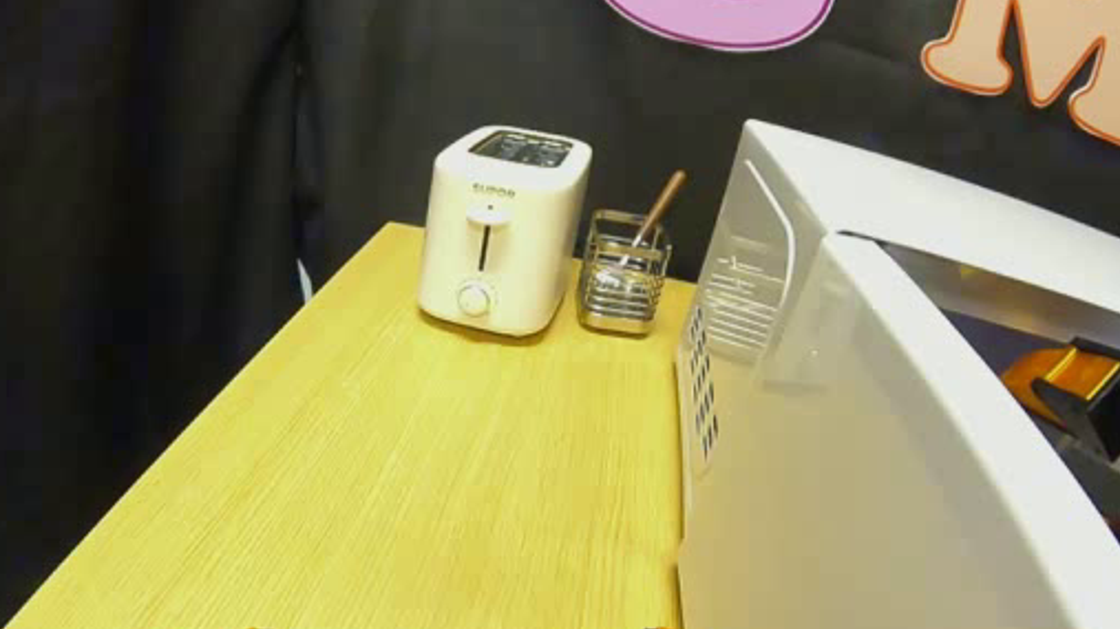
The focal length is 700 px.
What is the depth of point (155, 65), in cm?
57.5
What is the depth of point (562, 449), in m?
0.48
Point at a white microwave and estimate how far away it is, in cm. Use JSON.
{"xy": [928, 416], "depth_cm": 18.1}
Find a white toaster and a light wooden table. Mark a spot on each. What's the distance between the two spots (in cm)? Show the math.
White toaster: pixel (502, 230), depth ≈ 55.6 cm
Light wooden table: pixel (423, 570), depth ≈ 35.9 cm
Gap in the image plane ≈ 24.6 cm
Depth gap = 55.6 - 35.9 = 19.7 cm
Straight-line distance = sqrt(gap in the image plane^2 + depth gap^2) = sqrt(24.6^2 + 19.7^2) = 31.5 cm
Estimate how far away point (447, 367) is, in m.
0.55
